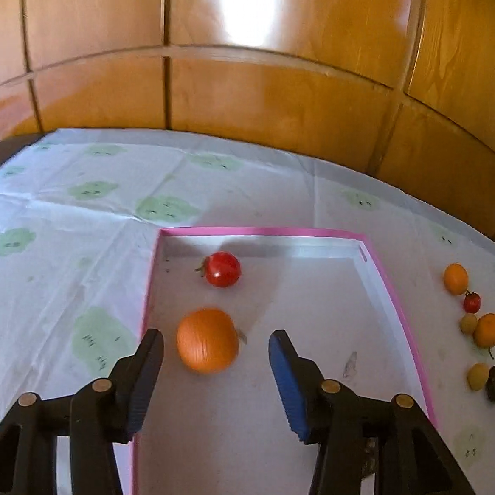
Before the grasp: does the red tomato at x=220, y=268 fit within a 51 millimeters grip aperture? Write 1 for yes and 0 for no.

1

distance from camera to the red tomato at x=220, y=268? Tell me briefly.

The estimated depth of the red tomato at x=220, y=268 from the camera is 19.0 centimeters.

